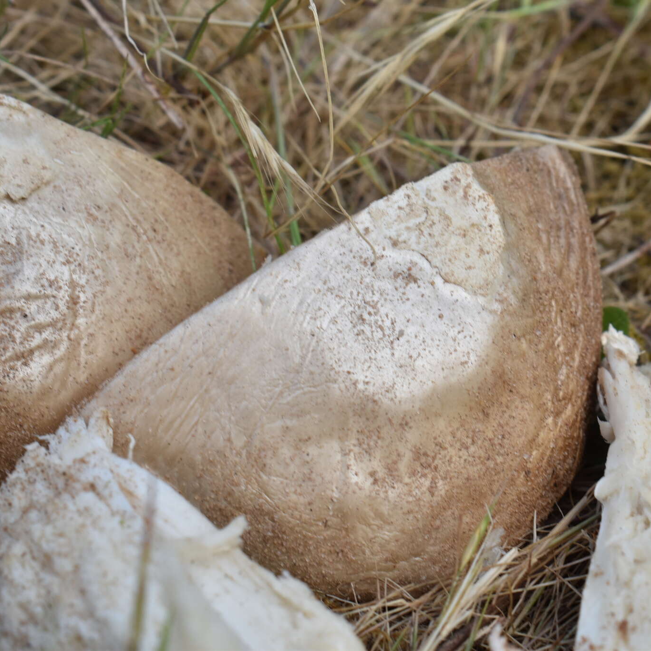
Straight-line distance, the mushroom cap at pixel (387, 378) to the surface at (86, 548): 5.7 centimetres.
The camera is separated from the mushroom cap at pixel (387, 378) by 17.7 centimetres.
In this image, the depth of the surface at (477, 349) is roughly 18.1 centimetres.
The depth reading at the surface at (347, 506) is 17.8 centimetres.
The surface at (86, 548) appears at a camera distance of 16.4 centimetres.
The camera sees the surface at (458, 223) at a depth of 18.5 centimetres.
